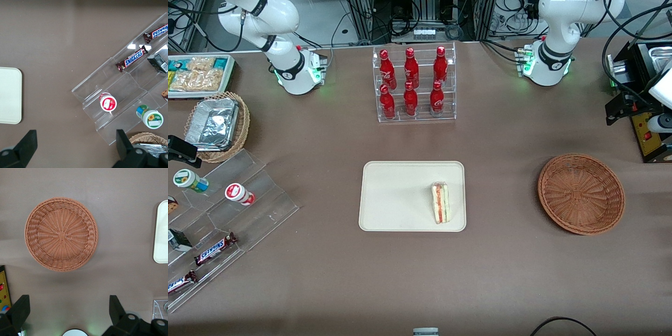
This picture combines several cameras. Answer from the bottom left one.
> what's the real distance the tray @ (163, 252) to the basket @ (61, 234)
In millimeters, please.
The distance is about 454 mm.
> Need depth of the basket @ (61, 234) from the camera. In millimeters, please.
575 mm or so.
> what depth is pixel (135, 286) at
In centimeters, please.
Close to 63.7 cm.
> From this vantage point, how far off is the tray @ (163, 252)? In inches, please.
It's 23.6 in away.
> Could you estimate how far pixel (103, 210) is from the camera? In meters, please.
Around 0.566 m.
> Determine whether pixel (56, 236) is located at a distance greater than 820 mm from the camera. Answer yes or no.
no
